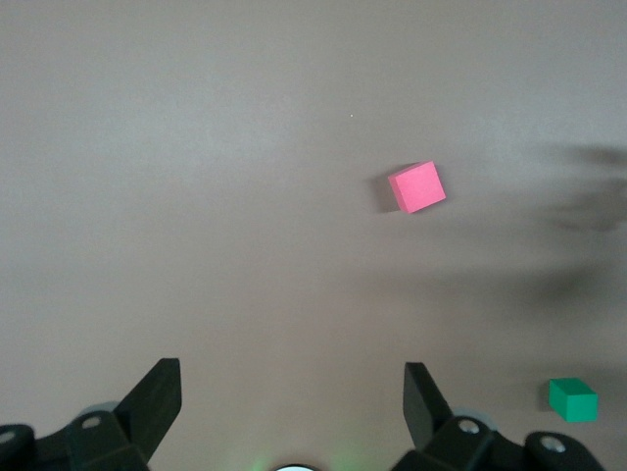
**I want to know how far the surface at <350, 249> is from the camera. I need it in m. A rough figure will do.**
It's 0.64 metres away.

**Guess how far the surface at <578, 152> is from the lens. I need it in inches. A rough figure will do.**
24 inches from the camera.

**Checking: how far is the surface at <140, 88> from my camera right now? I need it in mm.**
The camera is 598 millimetres from the surface at <140, 88>.

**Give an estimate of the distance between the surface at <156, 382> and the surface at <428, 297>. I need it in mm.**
Roughly 575 millimetres.

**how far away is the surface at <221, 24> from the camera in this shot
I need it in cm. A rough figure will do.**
Its depth is about 58 centimetres.

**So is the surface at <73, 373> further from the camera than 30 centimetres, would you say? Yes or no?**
Yes

